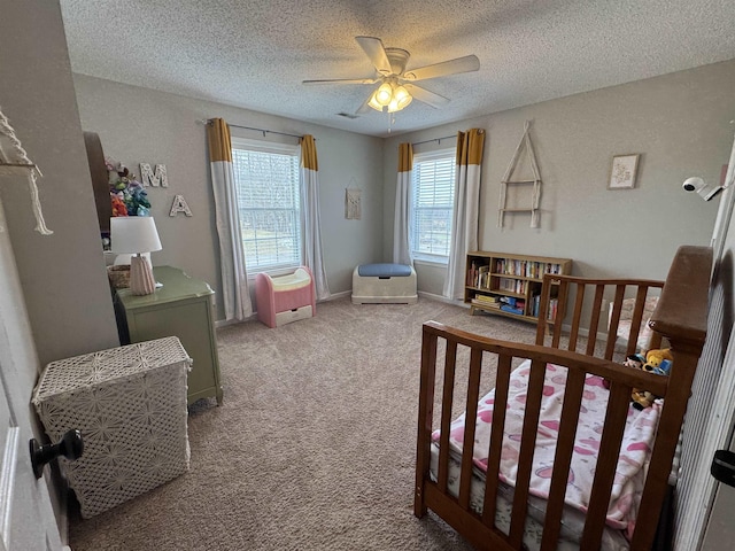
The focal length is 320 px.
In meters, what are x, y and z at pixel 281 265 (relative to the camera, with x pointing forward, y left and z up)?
(3.95, 1.06, 0.12)

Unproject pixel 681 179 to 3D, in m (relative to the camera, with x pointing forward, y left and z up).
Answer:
(2.52, -2.49, 0.76)

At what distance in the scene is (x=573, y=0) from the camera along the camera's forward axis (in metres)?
1.61

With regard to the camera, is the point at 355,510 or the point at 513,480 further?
the point at 355,510

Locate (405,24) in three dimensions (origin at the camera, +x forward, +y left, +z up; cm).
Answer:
(184, -22, 146)

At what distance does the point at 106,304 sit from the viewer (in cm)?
149

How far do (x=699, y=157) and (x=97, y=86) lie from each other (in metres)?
4.74

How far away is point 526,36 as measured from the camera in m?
1.95

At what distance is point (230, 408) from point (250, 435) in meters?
0.33

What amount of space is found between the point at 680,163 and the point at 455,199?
1.97m

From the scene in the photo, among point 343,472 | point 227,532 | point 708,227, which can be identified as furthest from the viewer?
point 708,227

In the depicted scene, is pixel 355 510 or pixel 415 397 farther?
pixel 415 397

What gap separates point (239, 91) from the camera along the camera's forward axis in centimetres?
285

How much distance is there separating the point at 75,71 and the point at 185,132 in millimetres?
797

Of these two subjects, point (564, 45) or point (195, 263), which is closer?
point (564, 45)

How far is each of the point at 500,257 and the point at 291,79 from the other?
2709 millimetres

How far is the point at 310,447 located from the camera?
1.73 meters

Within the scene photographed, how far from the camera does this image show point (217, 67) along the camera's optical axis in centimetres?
238

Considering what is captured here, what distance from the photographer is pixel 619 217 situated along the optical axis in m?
2.85

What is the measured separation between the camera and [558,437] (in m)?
0.87

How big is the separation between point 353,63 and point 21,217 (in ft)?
7.02

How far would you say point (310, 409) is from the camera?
2.05 metres

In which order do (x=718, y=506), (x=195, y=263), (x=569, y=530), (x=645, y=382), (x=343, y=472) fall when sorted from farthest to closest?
(x=195, y=263) > (x=343, y=472) > (x=569, y=530) > (x=645, y=382) > (x=718, y=506)
